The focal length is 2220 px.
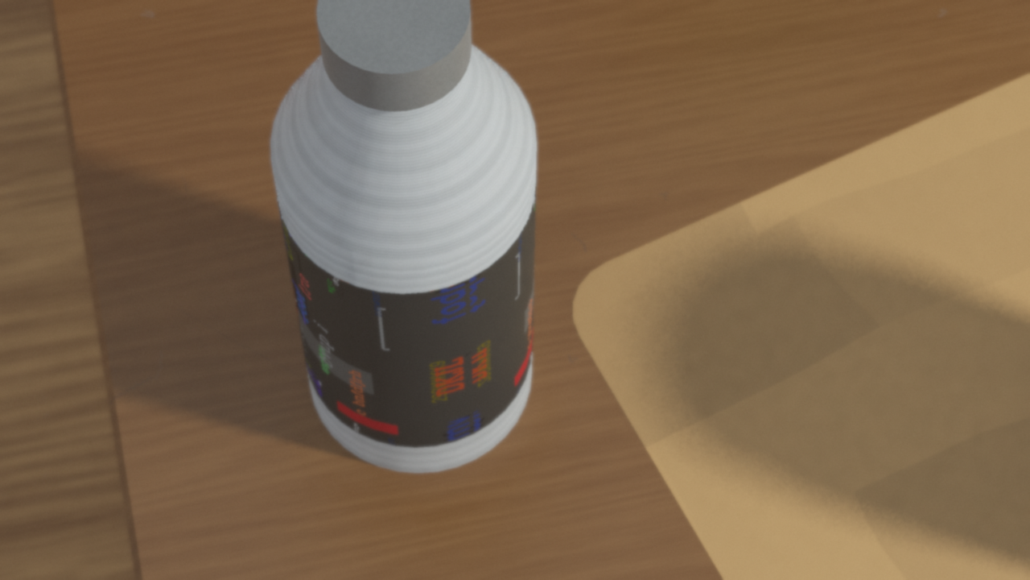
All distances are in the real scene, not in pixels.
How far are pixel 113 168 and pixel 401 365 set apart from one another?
0.135 meters

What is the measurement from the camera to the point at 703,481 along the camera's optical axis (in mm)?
553

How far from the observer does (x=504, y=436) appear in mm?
558

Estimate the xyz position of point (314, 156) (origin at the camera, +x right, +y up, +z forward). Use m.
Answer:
(-0.041, 0.027, 0.455)

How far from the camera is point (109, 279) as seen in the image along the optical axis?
0.580m

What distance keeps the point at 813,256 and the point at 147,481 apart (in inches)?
7.16

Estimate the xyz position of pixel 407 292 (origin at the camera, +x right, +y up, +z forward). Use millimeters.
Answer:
(-23, 0, 473)

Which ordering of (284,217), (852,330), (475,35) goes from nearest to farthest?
(284,217) < (852,330) < (475,35)

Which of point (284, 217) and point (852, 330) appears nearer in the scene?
point (284, 217)

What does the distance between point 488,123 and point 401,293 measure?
0.143ft

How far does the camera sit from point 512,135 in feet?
1.520

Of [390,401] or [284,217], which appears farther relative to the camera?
[390,401]

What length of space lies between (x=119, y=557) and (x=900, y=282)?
789 mm

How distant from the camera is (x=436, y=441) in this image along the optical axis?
53.8 cm

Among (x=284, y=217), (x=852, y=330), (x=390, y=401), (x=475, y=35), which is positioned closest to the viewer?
(x=284, y=217)

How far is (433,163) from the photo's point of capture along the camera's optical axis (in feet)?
1.471

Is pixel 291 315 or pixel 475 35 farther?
pixel 475 35

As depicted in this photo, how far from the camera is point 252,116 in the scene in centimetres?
60.5

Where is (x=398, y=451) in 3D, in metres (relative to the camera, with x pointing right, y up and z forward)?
(-0.028, -0.039, 0.543)

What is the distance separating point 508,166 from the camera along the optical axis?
1.516 ft

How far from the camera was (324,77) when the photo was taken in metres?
0.449

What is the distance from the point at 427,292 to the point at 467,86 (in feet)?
0.163

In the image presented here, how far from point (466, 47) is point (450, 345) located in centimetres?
8.7
